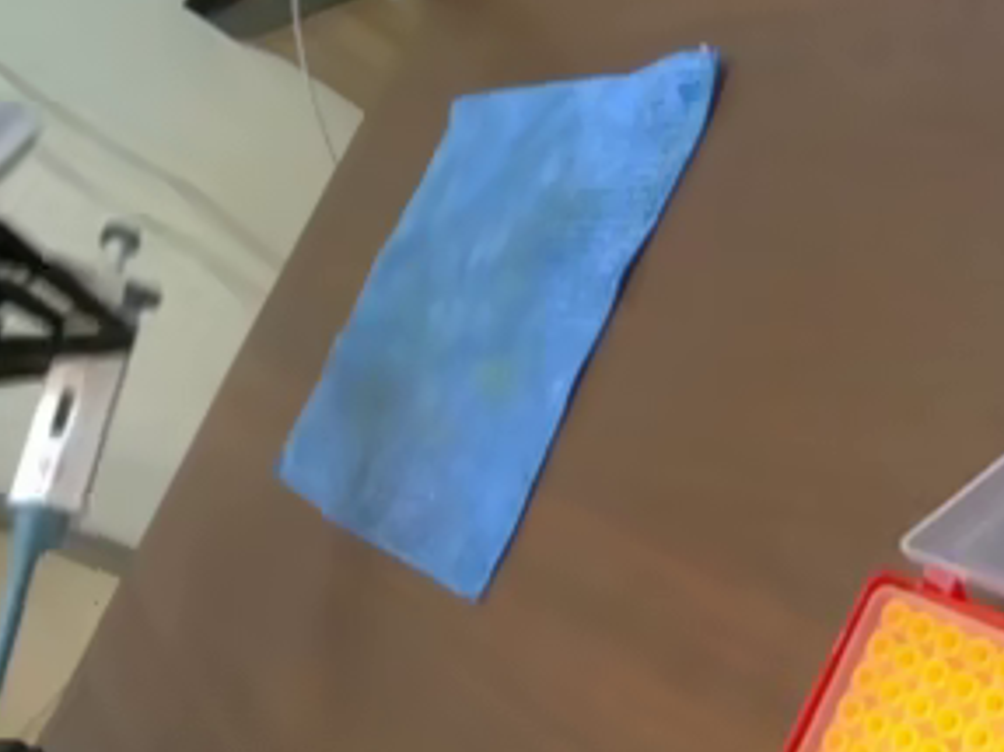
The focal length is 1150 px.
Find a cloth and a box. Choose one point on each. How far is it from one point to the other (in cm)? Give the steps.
Cloth: pixel (495, 306), depth: about 65.5 cm
Box: pixel (932, 750), depth: about 27.7 cm
Offset across the image: about 18.4 cm
Depth offset = 65.5 - 27.7 = 37.8 cm
Distance = sqrt(offset across the image^2 + depth offset^2) = sqrt(18.4^2 + 37.8^2) = 42.0 cm
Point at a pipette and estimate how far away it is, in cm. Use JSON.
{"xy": [47, 449], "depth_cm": 51.4}
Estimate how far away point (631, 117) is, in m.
0.632
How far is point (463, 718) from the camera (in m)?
0.520
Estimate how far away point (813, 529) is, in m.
0.414
